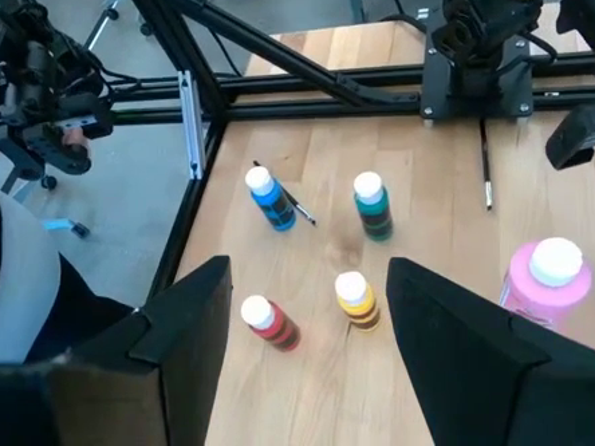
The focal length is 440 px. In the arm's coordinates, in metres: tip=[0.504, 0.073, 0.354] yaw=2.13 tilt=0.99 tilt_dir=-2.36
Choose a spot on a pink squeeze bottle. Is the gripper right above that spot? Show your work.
Pink squeeze bottle: pixel (543, 279)
Spot straight below the gripper: (411, 433)
Offset right in the picture ≈ 0.108 m
Offset up in the picture ≈ 0.074 m
Picture right, in the arm's axes = (cos(yaw), sin(yaw)) = (cos(2.13), sin(2.13)) = (-0.531, 0.848)
Picture up, in the arm's axes = (-sin(yaw), cos(yaw)) = (-0.848, -0.531)
Move = offset right × picture right + offset up × picture up = 0.108 × (-0.531, 0.848) + 0.074 × (-0.848, -0.531) = (-0.120, 0.052) m
Target = tip + move = (0.504, 0.073) + (-0.120, 0.052) = (0.384, 0.125) m
Length of the move = √((-0.120)² + 0.052²) = 0.131 m
Lined up (within 0.02 m)? 0.131 ≥ 0.02, so no
